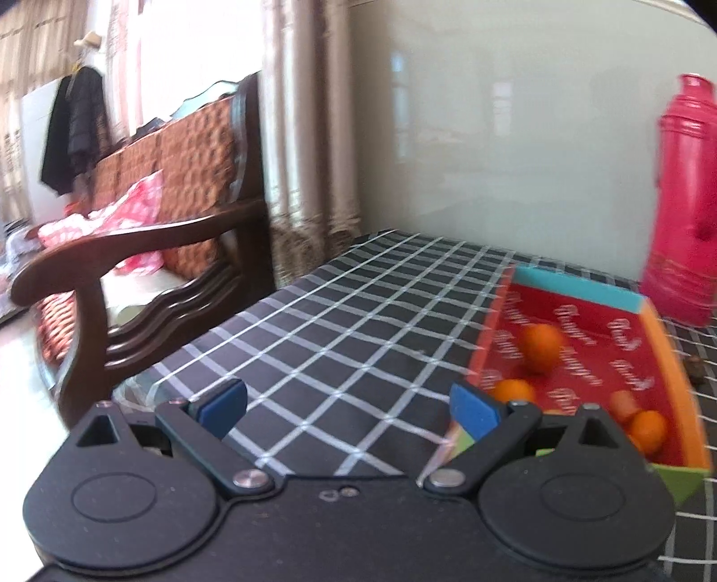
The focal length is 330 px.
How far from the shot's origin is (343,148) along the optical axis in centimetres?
59.5

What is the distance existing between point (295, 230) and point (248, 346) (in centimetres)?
36.5

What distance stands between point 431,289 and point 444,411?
0.205m

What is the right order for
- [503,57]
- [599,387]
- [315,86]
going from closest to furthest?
[599,387]
[503,57]
[315,86]

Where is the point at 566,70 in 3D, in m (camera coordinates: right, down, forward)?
(0.359, -0.389, 0.367)

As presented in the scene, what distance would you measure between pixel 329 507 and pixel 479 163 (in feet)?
2.002

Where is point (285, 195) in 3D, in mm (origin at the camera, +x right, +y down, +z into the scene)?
(-127, -206, 613)

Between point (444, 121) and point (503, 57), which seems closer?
point (503, 57)

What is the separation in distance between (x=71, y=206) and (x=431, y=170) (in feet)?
7.466

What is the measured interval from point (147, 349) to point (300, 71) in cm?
59.7

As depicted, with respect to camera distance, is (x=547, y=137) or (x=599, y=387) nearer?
(x=599, y=387)

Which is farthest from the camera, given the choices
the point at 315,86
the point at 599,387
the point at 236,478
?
the point at 315,86

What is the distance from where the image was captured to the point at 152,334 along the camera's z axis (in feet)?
1.895

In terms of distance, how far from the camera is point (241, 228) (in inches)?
27.25

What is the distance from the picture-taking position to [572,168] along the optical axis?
438mm

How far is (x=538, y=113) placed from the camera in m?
0.434

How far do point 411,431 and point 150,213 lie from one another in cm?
103.0

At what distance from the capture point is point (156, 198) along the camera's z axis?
890mm

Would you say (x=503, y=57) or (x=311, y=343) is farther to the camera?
(x=503, y=57)

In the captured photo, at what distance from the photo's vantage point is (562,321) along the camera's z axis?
1.023 feet

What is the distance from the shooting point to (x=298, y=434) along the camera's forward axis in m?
0.217

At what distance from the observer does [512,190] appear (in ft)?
1.703

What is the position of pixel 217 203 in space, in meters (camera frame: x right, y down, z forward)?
(-0.311, -0.228, 0.705)
